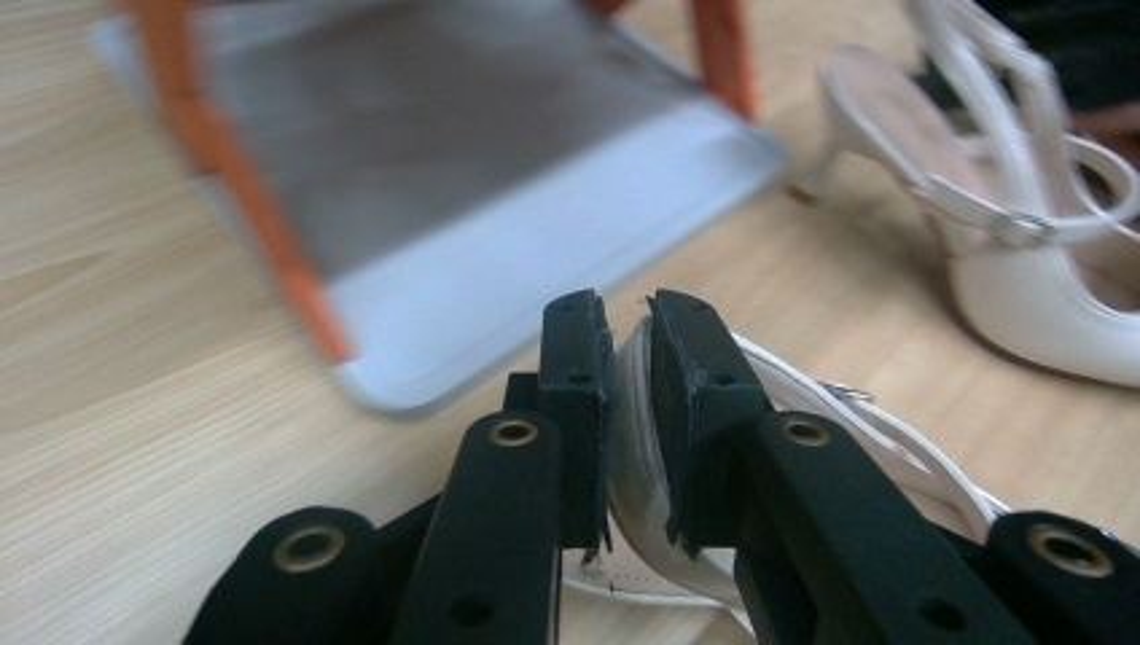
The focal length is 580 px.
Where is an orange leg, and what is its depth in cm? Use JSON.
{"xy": [729, 44], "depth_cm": 29.1}
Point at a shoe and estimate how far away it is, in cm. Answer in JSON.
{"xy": [1039, 248], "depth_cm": 23.2}
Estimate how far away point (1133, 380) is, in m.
0.248
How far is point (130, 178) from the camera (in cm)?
24.3
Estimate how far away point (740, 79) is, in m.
0.297
